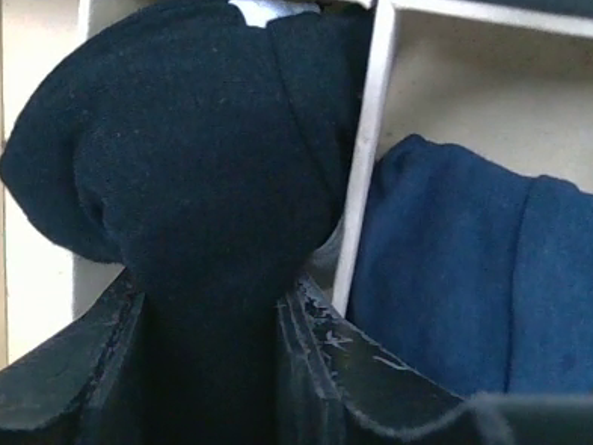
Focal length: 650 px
Q1. Give me the depth of point [89, 242]. Report lengths in millimeters. Return JSON.
A1. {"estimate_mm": 134}

Q2. checking depth order, point [49, 273] or point [314, 319] nearer the camera? Return JSON.
A2. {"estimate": "point [314, 319]"}

Q3. Looking at this photo, what's the depth of point [251, 76]? Report lengths in millimeters. Return JSON.
A3. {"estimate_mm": 116}

Q4. the depth at point [116, 30]? Report lengths in millimeters. Return JSON.
A4. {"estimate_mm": 123}

Q5. From where this photo was taken, how far away is point [183, 172]? Report lengths in millimeters. Return JSON.
A5. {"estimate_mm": 115}

Q6. I need the actual distance from point [183, 172] to point [314, 319], not the on-screen one. Report lengths in millimeters. Return JSON.
A6. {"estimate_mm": 35}

Q7. For the log: distance between point [116, 30] and point [251, 76]? Report lengths in millimeters. Return JSON.
A7. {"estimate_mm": 30}

Q8. what depth is point [436, 21] at
Report lengths in millimeters. Return JSON.
A8. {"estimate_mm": 153}

